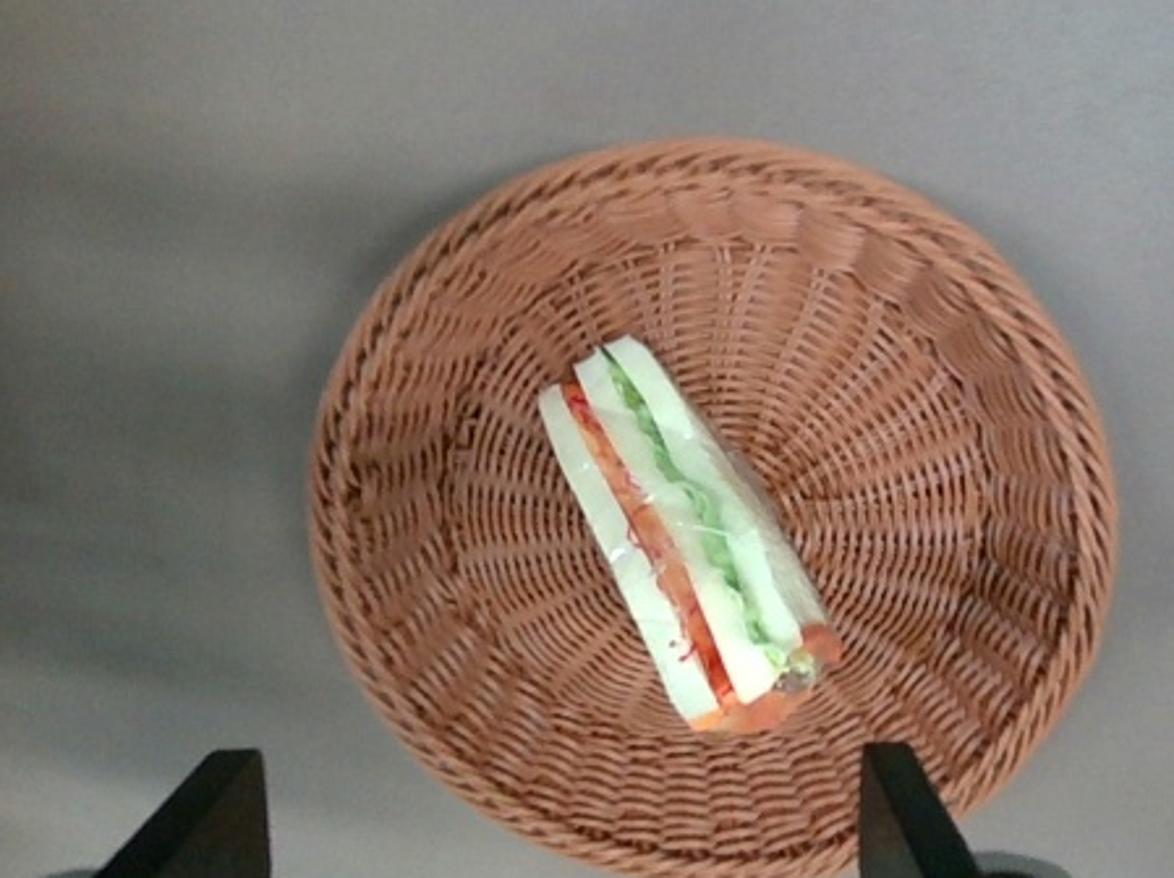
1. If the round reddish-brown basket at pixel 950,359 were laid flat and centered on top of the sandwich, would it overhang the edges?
yes
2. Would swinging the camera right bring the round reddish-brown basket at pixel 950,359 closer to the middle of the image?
yes
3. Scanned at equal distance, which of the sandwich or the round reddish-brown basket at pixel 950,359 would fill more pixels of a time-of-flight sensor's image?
the round reddish-brown basket
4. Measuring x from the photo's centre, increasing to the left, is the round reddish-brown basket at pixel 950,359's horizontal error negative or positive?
negative
